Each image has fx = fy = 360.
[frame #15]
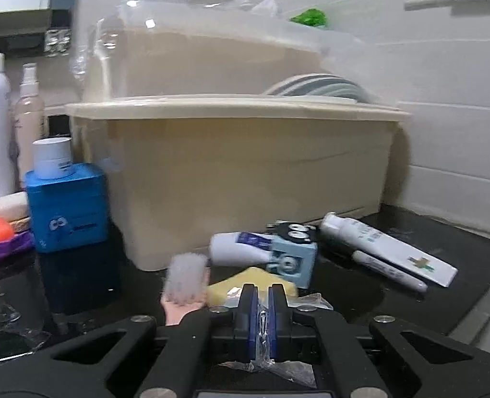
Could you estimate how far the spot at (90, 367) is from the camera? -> That's 67 millimetres.
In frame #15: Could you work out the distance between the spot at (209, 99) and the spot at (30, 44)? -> Somewhere around 364 millimetres.
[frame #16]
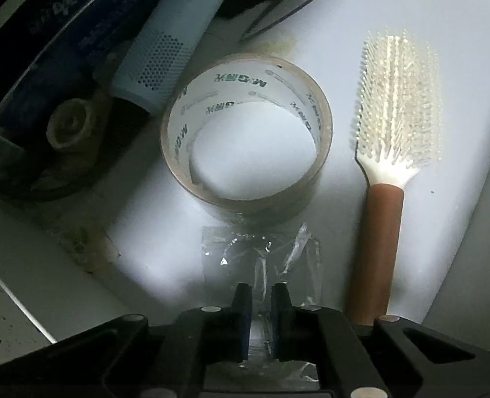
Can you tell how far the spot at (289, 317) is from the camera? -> Maybe 105 millimetres.
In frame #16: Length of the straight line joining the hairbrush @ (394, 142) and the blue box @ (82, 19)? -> Around 205 millimetres.
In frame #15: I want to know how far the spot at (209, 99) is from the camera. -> I'd estimate 285 millimetres.
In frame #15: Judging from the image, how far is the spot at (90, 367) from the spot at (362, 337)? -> 69 millimetres or so.
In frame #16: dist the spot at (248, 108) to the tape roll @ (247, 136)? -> Just about 18 millimetres.
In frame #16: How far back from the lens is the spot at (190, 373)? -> Depth: 68 millimetres.
